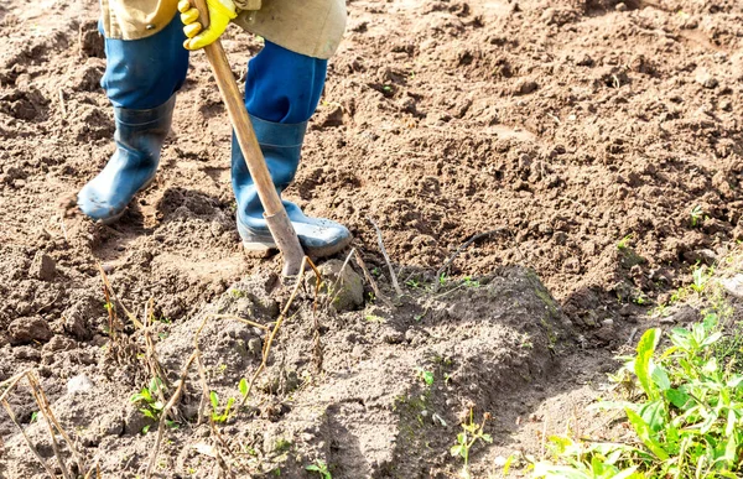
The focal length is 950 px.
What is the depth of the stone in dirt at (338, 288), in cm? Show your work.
Edges: (339, 259), (339, 311)
Physical size: about 17.2 cm
Size in the image = 311 - 259 = 52 px
Depth = focal length * physical size / size in the image = 950 * 17.2 / 52 = 314.2 cm
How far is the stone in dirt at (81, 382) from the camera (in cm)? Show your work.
Edges: (66, 384), (93, 384)
Physical size: about 8.3 cm
Size in the image = 93 - 66 = 27 px
Depth = focal length * physical size / size in the image = 950 * 8.3 / 27 = 292.0 cm
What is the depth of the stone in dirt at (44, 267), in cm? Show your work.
Edges: (42, 251), (42, 280)
Physical size: about 10.3 cm
Size in the image = 280 - 251 = 29 px
Depth = focal length * physical size / size in the image = 950 * 10.3 / 29 = 337.4 cm
